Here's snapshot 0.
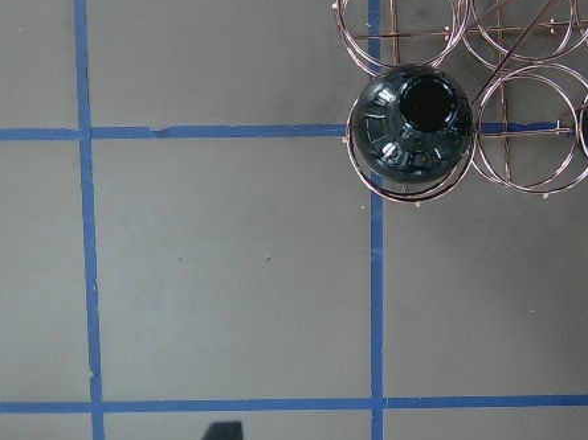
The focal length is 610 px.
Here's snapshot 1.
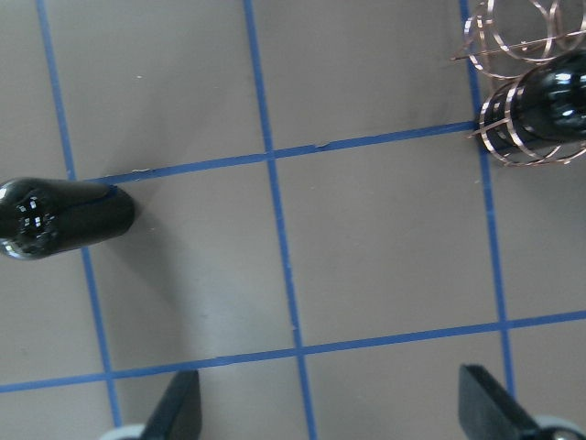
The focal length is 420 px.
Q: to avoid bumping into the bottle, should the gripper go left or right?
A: right
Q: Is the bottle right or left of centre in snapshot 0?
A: right
